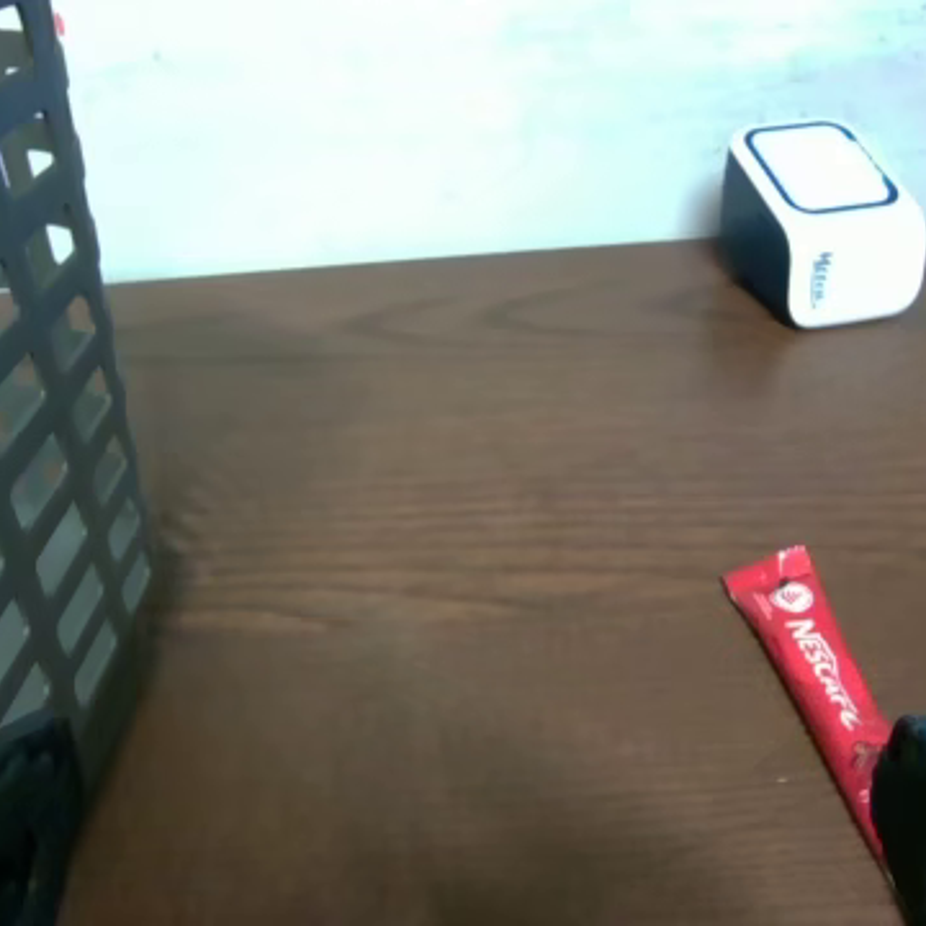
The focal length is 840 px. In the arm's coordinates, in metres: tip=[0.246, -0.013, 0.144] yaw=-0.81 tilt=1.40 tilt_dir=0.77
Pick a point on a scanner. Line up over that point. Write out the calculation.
Scanner: pixel (824, 219)
Where the gripper would land: below the picture
Error right in the picture: about 0.191 m
Error up in the picture: about 0.392 m
Picture right, in the arm's axes = (cos(yaw), sin(yaw)) = (cos(-0.81), sin(-0.81)) = (0.689, -0.724)
Picture up, in the arm's axes = (-sin(yaw), cos(yaw)) = (0.724, 0.689)
Move = error right * picture right + error up * picture up = 0.191 * (0.689, -0.724) + 0.392 * (0.724, 0.689) = (0.415, 0.132) m
Goal = tip + move = (0.246, -0.013) + (0.415, 0.132) = (0.661, 0.119) m
Distance to move = sqrt(0.415^2 + 0.132^2) = 0.435 m
Already lined up (within 0.02 m)? 0.435 >= 0.02, so no
